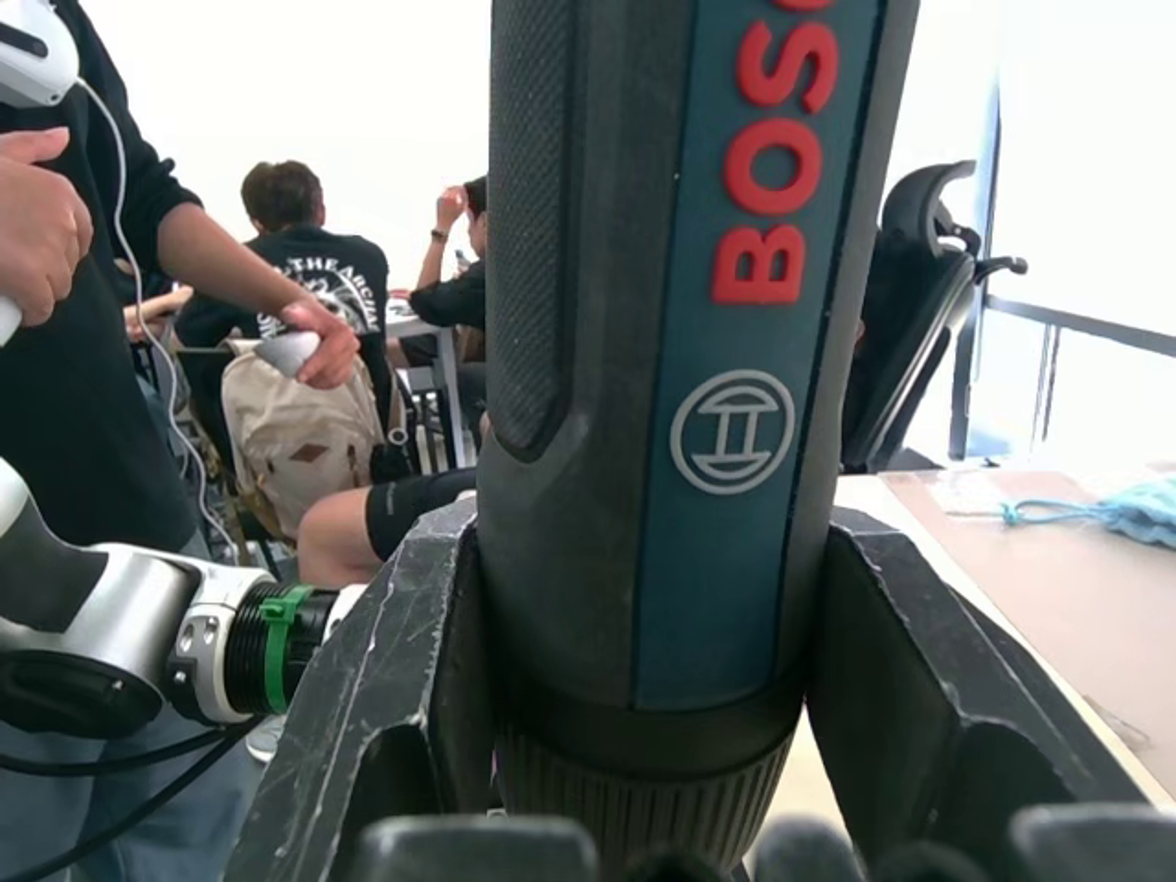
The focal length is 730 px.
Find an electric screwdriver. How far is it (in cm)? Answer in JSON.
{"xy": [691, 151], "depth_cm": 5.5}
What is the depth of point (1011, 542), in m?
0.54
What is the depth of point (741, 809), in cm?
8.1
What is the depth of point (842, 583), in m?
0.07
